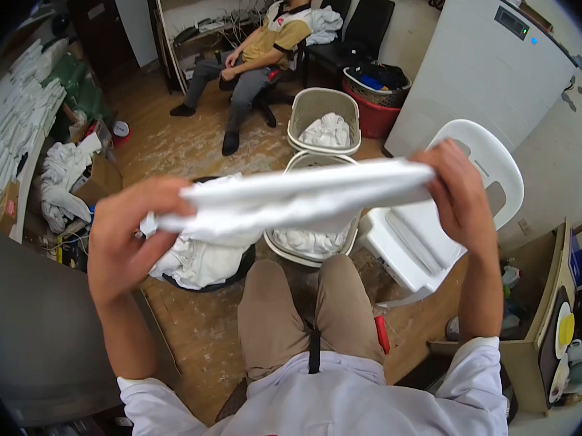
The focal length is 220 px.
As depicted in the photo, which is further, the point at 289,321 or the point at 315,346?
the point at 289,321

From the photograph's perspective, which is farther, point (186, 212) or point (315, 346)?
point (315, 346)

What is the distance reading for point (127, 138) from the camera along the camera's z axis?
1478 millimetres

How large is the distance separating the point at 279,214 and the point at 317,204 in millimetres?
30

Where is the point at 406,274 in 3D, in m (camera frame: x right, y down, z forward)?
(0.397, 0.191, 0.678)

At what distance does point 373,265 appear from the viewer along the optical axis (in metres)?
1.070

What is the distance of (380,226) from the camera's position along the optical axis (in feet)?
2.399

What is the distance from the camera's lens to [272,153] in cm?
135.2

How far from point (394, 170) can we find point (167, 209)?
0.572 feet

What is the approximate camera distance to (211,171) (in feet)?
4.275

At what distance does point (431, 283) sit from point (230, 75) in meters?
1.411

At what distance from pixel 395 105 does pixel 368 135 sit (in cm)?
31.2

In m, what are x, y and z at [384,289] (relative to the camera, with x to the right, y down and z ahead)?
(0.468, 0.357, 1.012)

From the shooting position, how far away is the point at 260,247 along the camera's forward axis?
1093 mm

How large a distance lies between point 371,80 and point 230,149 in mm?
961

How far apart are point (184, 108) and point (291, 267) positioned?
1.526 m

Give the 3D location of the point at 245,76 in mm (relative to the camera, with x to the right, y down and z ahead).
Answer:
(-248, -764, 1010)

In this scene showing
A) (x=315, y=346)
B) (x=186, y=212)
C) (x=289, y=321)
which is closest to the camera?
(x=186, y=212)

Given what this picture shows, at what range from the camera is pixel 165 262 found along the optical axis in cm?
67.4

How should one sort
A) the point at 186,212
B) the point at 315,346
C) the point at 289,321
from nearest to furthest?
1. the point at 186,212
2. the point at 315,346
3. the point at 289,321

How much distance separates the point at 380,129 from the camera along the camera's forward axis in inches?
52.80

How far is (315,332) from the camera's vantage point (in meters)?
0.504

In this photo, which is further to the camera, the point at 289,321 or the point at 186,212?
the point at 289,321
